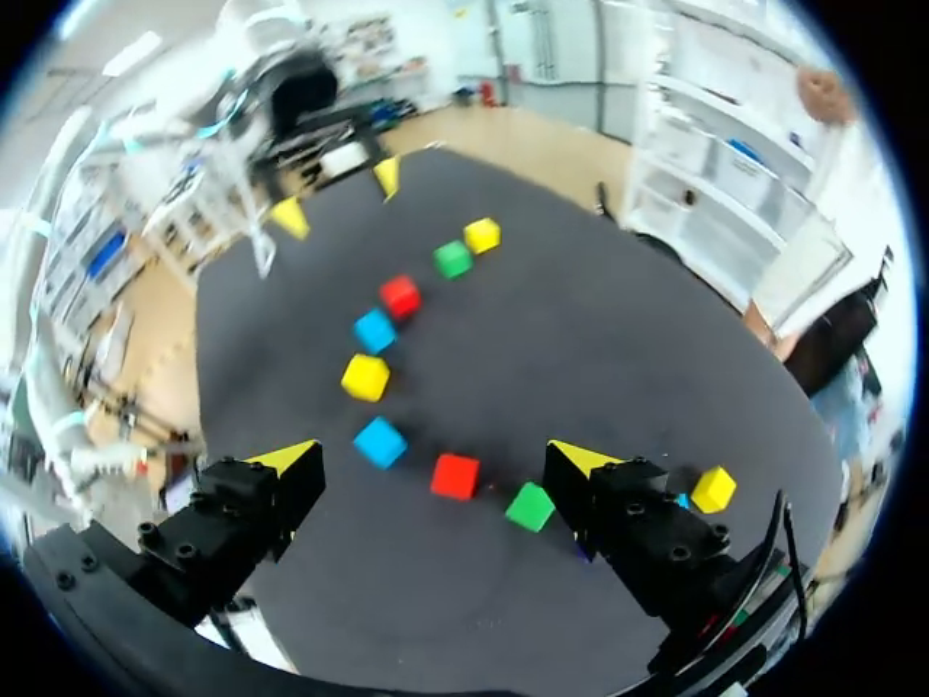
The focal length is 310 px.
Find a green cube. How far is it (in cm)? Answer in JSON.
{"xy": [530, 508], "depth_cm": 19.5}
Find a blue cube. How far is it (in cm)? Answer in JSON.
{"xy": [379, 442], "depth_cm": 24.3}
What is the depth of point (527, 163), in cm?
218.1
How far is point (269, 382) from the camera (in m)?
0.328
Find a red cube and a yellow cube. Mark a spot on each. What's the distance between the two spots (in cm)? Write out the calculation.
Red cube: at (456, 472), depth ≈ 22.0 cm
Yellow cube: at (366, 376), depth ≈ 28.2 cm
Difference across the image ≈ 10.6 cm
Depth difference = 28.2 − 22.0 = 6.2 cm
Straight-line distance = √(difference across the image² + depth difference²) = √(10.6² + 6.2²) = 12.3 cm
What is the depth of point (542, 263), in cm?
38.2
